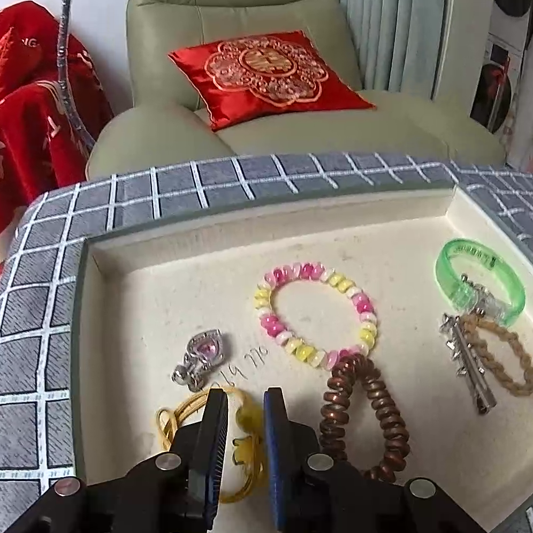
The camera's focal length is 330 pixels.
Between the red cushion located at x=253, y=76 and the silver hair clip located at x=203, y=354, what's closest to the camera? Comparing how far the red cushion located at x=253, y=76 and the silver hair clip located at x=203, y=354 are from the camera, the nearer is the silver hair clip.
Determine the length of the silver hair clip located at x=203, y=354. The physical length of the silver hair clip located at x=203, y=354 comes to roughly 3.3 cm.
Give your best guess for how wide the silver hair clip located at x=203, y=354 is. For the silver hair clip located at x=203, y=354, the width is 1.6 cm.
